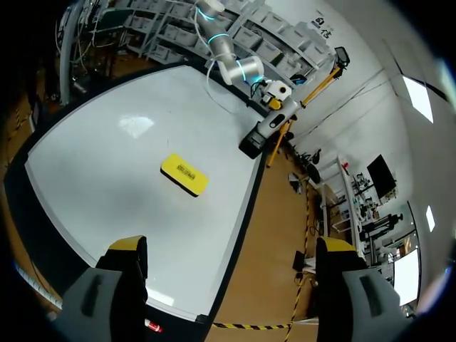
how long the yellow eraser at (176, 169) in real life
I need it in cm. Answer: Around 10.8 centimeters.
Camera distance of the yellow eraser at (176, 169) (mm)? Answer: Around 309 millimeters.
